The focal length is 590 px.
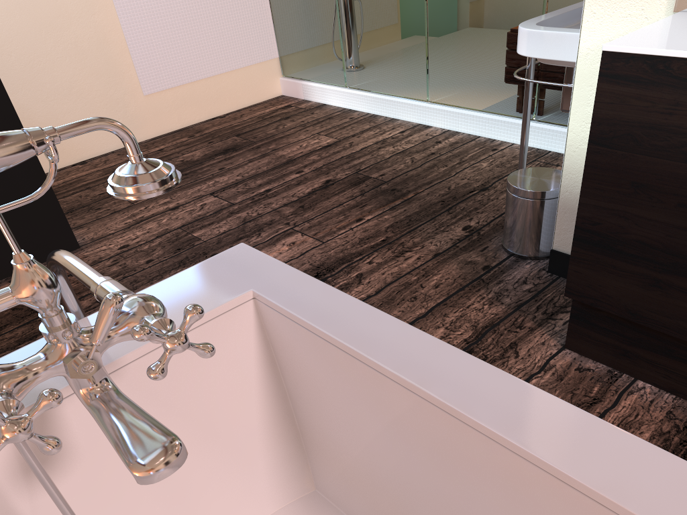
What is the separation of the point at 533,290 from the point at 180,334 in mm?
1629

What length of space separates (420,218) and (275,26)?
2.34m

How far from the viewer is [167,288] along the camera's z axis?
0.96 metres

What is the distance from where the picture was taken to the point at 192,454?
3.06 ft

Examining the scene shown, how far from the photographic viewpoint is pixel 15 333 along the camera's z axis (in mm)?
2086

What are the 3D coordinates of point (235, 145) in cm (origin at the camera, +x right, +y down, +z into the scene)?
(-64, -81, 353)

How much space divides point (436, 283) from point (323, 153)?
1454 millimetres

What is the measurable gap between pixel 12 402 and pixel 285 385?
53 centimetres

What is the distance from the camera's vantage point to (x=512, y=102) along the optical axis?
10.1 feet

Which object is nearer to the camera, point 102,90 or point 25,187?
point 25,187

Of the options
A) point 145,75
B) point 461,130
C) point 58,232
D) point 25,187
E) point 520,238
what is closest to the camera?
point 520,238

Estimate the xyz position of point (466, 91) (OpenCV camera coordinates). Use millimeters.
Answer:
(670, -1033, 3237)

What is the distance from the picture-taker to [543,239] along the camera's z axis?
2.10 metres

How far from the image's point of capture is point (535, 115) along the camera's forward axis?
119 inches

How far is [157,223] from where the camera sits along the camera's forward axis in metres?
2.73

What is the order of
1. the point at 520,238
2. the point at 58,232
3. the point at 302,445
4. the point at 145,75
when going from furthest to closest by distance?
1. the point at 145,75
2. the point at 58,232
3. the point at 520,238
4. the point at 302,445

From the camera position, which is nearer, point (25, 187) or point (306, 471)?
point (306, 471)

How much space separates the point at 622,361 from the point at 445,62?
2168 mm

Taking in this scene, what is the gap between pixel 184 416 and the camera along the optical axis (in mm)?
909

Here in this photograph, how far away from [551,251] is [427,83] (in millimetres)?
1744

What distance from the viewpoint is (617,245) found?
141 cm

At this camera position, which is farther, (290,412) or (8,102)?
(8,102)

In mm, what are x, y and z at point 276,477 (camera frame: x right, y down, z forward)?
(-117, 342, 1038)
